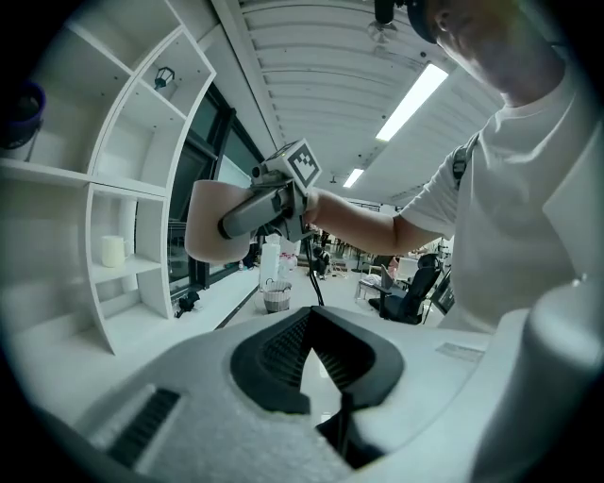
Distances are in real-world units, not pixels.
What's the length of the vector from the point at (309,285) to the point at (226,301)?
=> 5.8 feet
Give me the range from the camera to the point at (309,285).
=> 9.4 feet
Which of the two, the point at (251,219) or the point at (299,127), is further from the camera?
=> The point at (299,127)
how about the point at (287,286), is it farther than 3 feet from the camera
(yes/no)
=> Yes
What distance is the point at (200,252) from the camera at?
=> 0.4 feet
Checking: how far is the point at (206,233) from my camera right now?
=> 0.4 feet
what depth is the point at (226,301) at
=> 4.7 feet
